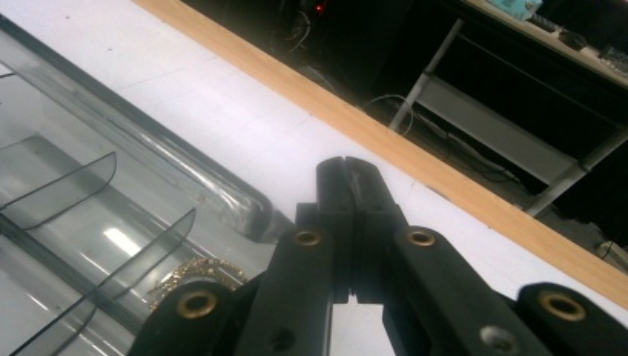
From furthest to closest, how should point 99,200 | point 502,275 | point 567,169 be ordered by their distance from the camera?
1. point 567,169
2. point 502,275
3. point 99,200

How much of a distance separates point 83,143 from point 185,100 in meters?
0.090

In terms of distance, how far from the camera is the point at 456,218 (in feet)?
0.975

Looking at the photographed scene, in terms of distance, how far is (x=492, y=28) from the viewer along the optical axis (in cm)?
83.2

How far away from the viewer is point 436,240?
0.233 feet

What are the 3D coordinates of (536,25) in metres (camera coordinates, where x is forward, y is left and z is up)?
(1.043, -0.709, 0.487)

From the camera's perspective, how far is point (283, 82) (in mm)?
402

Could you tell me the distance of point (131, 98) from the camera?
26.2 centimetres

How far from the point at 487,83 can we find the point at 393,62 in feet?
1.330

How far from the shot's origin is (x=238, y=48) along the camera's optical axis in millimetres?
426

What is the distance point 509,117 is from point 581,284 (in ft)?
4.326

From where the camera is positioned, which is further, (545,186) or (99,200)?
(545,186)

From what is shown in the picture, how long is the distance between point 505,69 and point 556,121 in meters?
0.296

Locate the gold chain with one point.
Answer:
[197,266]

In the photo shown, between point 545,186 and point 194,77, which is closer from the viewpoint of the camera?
point 194,77

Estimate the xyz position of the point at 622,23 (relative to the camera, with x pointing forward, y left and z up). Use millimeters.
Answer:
(1244, -1168, 585)

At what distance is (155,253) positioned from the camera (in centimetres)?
18.0

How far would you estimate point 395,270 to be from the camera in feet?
0.229
